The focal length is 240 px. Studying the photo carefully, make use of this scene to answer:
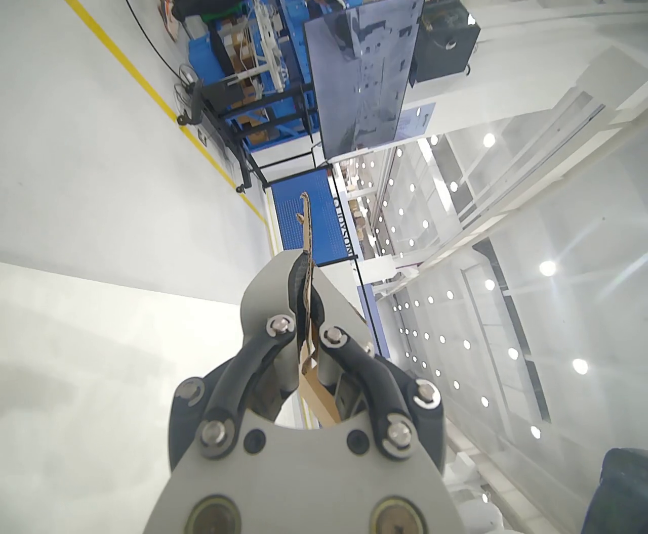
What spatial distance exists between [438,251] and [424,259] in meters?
0.637

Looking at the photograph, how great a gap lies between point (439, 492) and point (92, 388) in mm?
315

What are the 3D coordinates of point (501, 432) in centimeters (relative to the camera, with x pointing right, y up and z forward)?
(413.2, -346.3, 489.6)

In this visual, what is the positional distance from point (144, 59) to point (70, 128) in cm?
100.5

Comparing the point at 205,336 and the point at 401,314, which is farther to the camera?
the point at 401,314

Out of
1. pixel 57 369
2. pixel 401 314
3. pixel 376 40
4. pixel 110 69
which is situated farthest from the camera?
pixel 401 314

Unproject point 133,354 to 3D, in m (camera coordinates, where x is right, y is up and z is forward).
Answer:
(-0.218, -0.103, 0.292)

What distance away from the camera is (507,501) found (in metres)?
3.977

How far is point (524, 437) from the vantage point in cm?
436.6

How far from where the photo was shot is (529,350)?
13.816 ft

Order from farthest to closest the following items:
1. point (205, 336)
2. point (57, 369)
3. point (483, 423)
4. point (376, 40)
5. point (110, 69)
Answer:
point (483, 423)
point (376, 40)
point (110, 69)
point (205, 336)
point (57, 369)

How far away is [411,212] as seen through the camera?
650.6 cm

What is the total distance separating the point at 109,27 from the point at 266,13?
4.726 feet

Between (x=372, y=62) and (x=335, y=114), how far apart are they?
50.5cm

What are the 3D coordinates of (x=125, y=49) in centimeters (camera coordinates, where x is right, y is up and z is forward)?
(-108.5, 130.5, 128.9)

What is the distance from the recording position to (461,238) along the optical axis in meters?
4.964

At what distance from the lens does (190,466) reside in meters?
0.053

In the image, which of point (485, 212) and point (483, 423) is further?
point (483, 423)

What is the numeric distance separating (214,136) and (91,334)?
2.653 metres

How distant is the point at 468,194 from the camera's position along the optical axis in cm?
504.0

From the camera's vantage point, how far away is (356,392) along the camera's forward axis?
77mm

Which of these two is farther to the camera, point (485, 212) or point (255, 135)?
point (485, 212)

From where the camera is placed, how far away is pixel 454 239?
5.080 meters
